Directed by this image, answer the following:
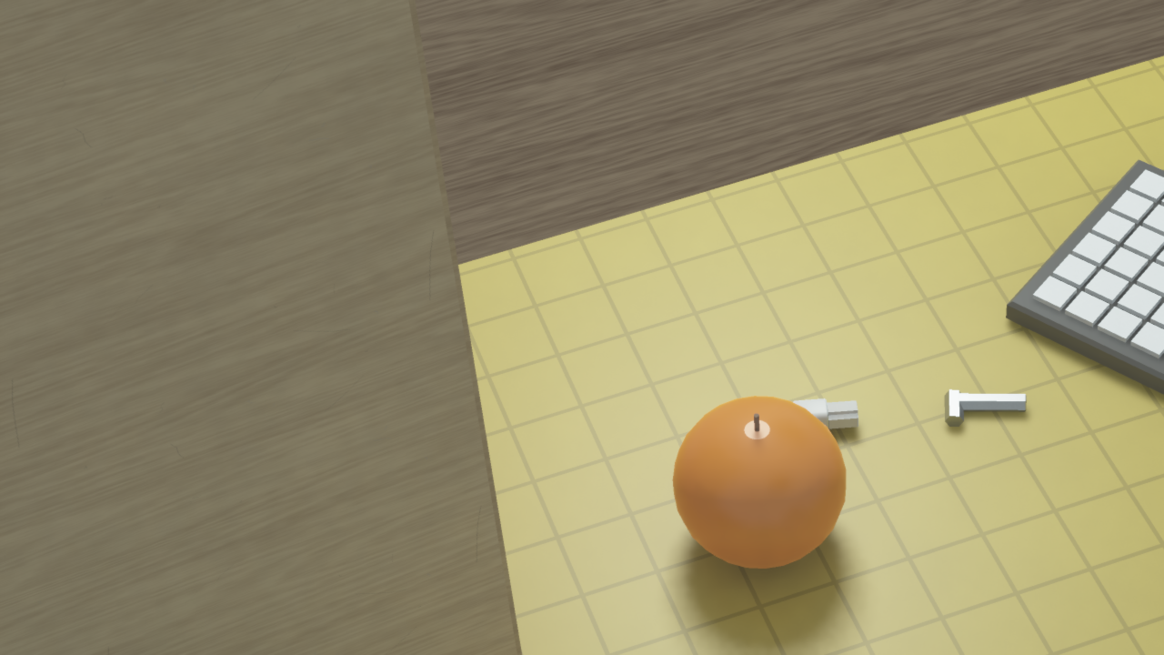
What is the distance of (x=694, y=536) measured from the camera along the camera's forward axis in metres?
1.224

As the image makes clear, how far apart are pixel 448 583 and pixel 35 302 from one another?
10.68 inches

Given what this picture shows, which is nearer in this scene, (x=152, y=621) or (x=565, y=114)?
(x=152, y=621)

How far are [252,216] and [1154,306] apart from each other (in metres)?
0.556

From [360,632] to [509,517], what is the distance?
0.549ft

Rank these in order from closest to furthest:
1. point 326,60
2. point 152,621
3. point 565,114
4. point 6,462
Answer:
point 326,60 → point 6,462 → point 152,621 → point 565,114

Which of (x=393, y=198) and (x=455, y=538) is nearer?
(x=393, y=198)

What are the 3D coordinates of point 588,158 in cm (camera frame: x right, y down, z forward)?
(0.7, -17.6, 271.4)

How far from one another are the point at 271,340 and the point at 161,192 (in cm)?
9.3

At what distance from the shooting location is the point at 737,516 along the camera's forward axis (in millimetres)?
1194

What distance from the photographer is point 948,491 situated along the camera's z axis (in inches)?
49.82

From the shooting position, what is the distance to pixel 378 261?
980mm

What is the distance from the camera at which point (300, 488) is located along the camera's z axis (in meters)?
1.048

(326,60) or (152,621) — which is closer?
(326,60)

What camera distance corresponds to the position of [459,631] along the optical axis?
1153 millimetres

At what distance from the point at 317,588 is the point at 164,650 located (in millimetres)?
69

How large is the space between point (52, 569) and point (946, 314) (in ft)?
1.712

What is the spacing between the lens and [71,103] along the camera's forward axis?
873 mm

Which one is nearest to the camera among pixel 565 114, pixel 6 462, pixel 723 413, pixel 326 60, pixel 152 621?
pixel 326 60

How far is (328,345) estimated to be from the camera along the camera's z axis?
0.999 m

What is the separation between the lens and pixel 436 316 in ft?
3.323

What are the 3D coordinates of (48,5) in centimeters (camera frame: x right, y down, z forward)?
(-17.3, -10.4, 84.3)

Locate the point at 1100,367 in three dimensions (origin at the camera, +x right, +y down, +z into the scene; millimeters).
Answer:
(262, 20, 1312)
